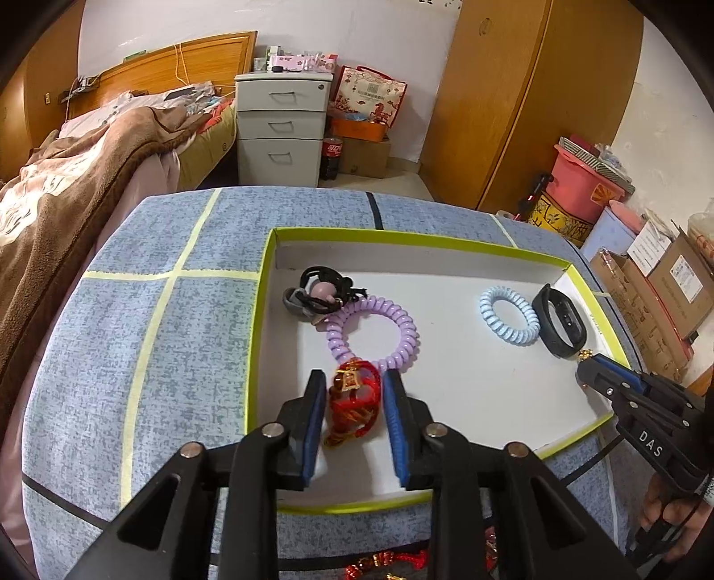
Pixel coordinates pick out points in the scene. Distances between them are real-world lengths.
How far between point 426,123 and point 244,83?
3.519 feet

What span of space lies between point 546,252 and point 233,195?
1.157ft

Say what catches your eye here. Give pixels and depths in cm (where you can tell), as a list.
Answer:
- black hair tie [321, 288]
- red corded charm [385, 560]
- light-blue coil band [509, 314]
- black wristband [559, 320]: 19.6 cm
- purple coil band [372, 327]

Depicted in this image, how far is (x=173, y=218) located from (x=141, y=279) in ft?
0.247

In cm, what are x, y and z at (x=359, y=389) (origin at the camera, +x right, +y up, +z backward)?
(0.3, -3.6, -11.6)

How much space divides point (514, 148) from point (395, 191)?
724 mm

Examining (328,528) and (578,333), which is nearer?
(328,528)

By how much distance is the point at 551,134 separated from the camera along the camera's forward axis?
2.105ft

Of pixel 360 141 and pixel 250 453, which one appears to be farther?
pixel 360 141

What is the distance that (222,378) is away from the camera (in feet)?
0.415

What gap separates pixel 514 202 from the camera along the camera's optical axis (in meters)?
0.895

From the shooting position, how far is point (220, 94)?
0.940 m

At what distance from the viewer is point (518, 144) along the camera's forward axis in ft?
2.316

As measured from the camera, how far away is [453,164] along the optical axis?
1089 mm

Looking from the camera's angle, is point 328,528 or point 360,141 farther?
point 360,141

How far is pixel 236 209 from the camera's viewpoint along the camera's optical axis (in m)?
0.218

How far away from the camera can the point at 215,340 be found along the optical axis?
5.47 inches

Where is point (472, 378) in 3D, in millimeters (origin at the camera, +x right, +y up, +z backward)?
(71, -42, -149)
